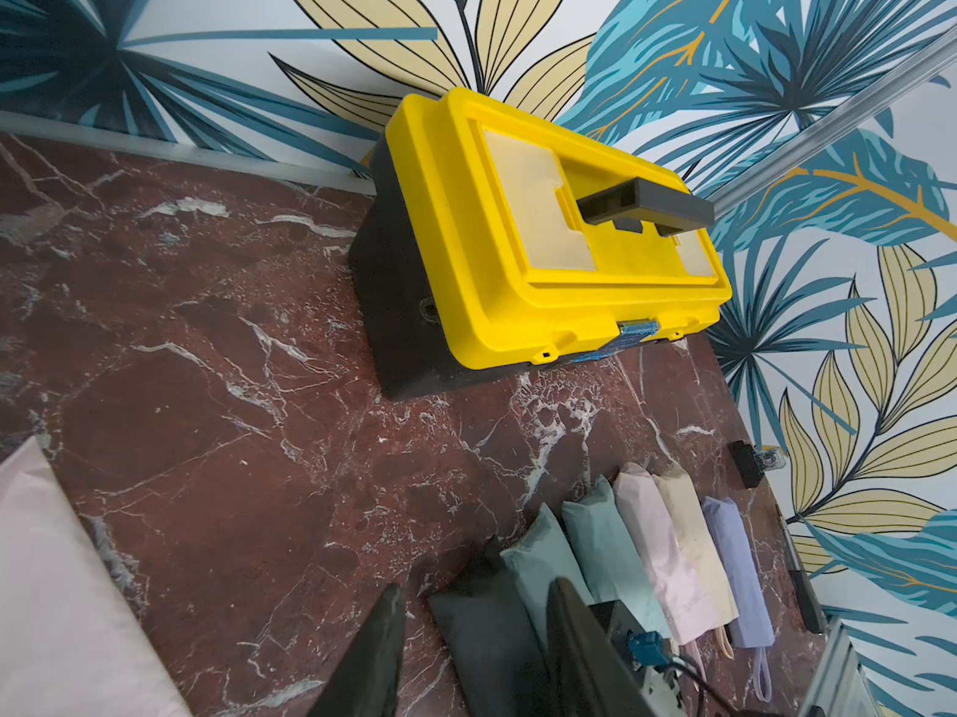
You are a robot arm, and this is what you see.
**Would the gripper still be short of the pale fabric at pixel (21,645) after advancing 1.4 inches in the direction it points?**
yes

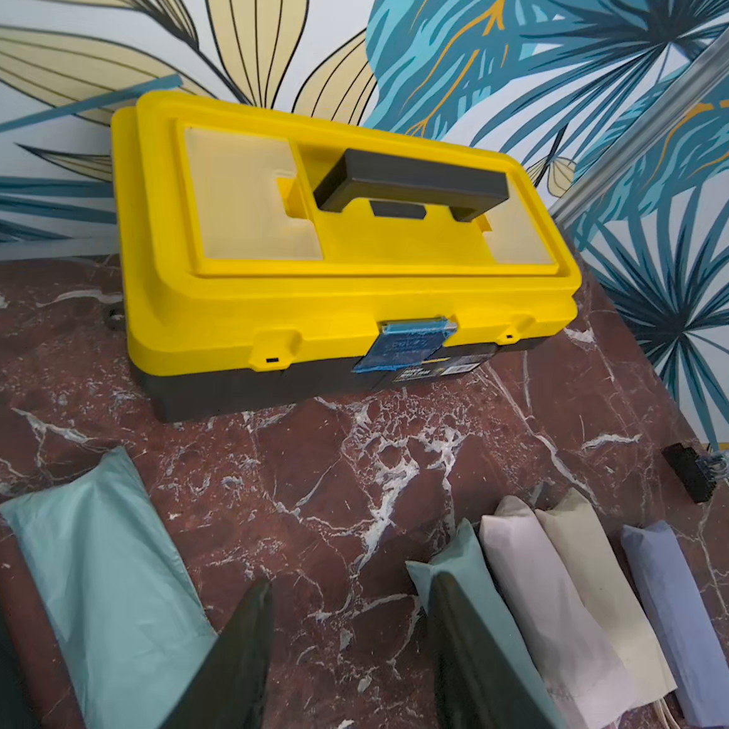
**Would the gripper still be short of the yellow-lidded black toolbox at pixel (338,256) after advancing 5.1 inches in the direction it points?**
yes

